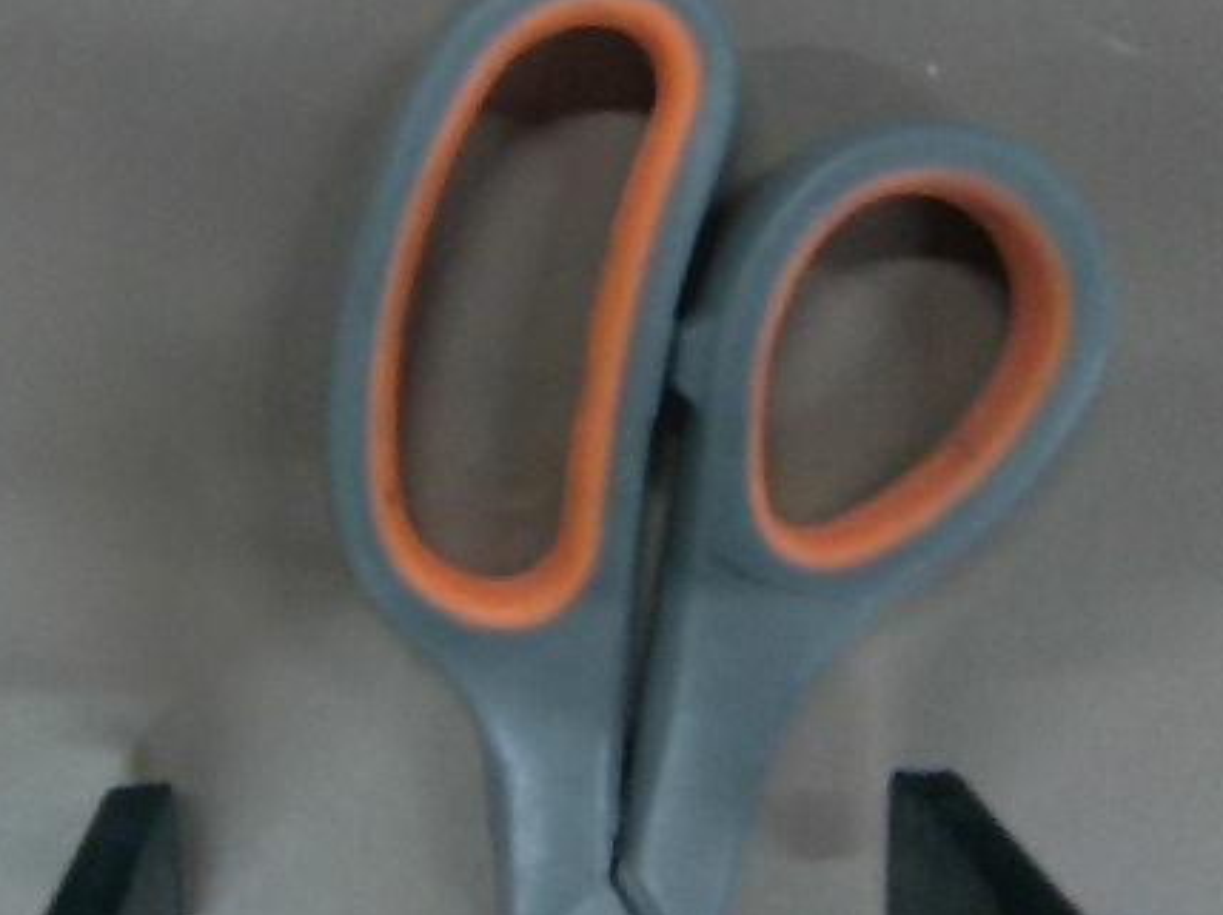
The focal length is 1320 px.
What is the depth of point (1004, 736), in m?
0.15
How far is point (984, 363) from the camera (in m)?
0.15
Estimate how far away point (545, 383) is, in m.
0.14
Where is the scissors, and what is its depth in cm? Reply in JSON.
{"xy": [614, 850], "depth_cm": 14.4}
